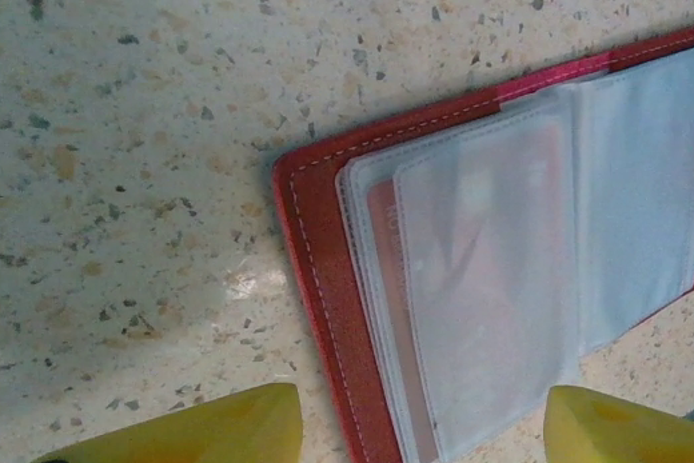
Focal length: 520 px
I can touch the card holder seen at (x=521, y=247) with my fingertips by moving 2.6 cm right, 0.4 cm up and 5.2 cm forward.
